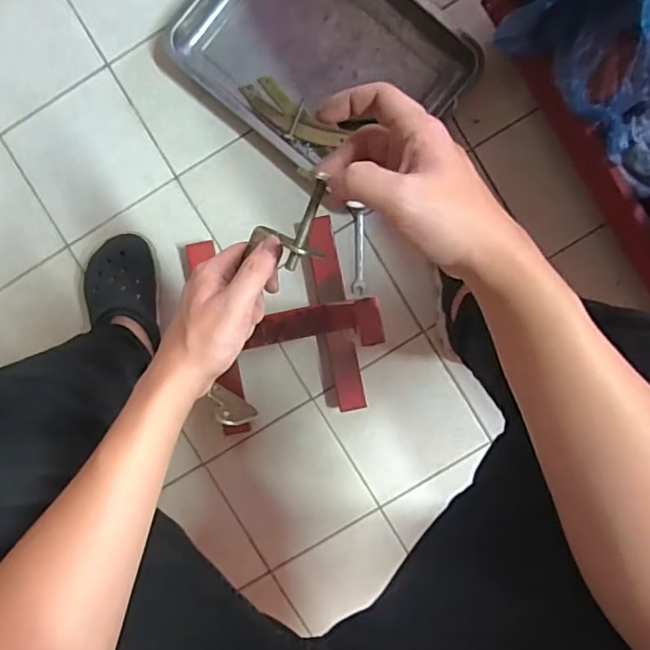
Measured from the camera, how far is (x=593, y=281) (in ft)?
2.774

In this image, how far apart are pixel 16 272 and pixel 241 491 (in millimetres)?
487

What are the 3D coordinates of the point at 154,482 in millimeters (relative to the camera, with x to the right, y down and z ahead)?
(-109, 100, 338)

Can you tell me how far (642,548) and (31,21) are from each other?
93.1 centimetres

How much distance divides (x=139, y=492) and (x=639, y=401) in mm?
283

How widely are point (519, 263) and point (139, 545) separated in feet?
0.906

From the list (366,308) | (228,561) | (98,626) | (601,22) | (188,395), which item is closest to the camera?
(98,626)

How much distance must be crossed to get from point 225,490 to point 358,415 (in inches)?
9.34

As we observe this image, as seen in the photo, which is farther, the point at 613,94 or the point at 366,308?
the point at 613,94

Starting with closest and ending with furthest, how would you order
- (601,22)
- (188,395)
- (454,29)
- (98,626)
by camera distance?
(98,626)
(188,395)
(601,22)
(454,29)

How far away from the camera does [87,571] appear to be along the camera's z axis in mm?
293

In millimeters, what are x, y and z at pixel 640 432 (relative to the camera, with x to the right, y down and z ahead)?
(155, 54, 292)

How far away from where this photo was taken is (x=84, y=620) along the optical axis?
0.283 m

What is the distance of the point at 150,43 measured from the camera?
77.6 centimetres

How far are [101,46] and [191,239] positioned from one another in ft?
1.019

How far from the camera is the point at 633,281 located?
827mm

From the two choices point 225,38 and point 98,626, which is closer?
point 98,626

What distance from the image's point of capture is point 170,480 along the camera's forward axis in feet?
2.734

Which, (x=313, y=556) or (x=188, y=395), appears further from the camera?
(x=313, y=556)

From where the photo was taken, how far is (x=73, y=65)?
78.2cm

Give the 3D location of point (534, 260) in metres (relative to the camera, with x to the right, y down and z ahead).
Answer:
(0.110, -0.034, 0.307)

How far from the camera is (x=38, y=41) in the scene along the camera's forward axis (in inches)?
30.17

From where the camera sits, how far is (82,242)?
2.645ft
